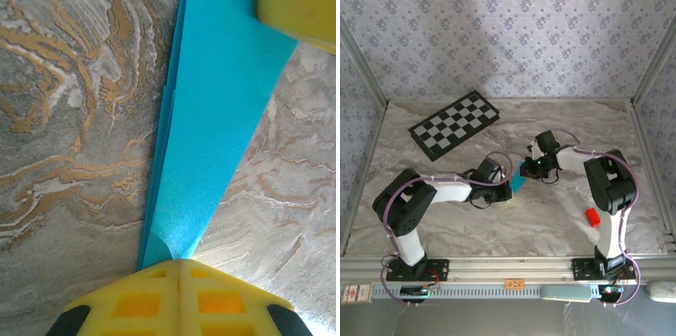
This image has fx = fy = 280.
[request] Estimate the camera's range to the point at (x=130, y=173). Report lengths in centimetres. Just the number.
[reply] 8
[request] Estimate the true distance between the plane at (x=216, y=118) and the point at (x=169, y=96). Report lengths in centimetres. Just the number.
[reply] 2
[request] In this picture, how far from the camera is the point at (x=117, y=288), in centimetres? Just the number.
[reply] 7
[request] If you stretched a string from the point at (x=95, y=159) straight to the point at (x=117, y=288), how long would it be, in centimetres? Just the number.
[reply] 3
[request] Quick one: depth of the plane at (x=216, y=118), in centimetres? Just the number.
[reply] 9
